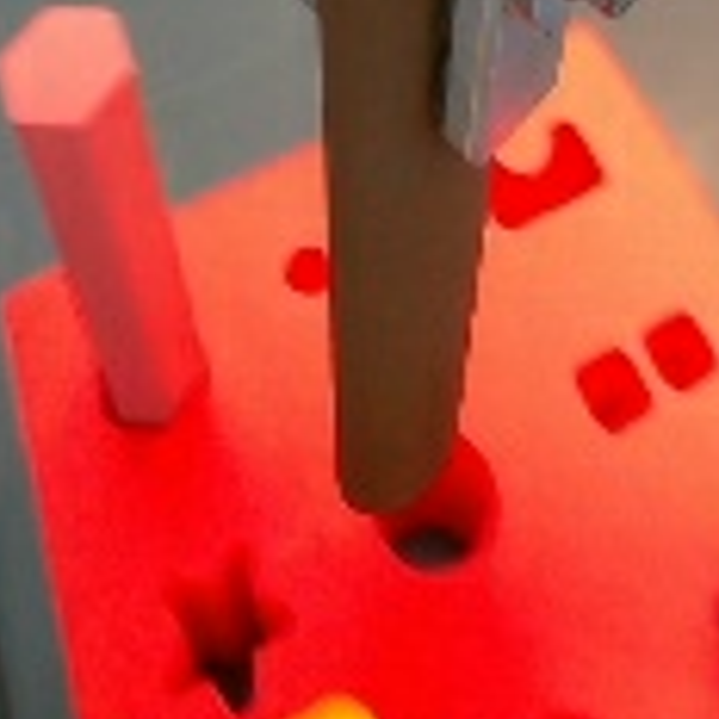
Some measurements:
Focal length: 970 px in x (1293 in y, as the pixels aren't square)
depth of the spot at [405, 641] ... 27.2 centimetres.
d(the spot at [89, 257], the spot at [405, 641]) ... 11.5 centimetres.
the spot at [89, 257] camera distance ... 25.3 centimetres.
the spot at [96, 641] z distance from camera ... 27.6 centimetres.
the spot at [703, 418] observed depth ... 29.5 centimetres.
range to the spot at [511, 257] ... 32.4 centimetres.
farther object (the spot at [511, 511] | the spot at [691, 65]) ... The spot at [691, 65].
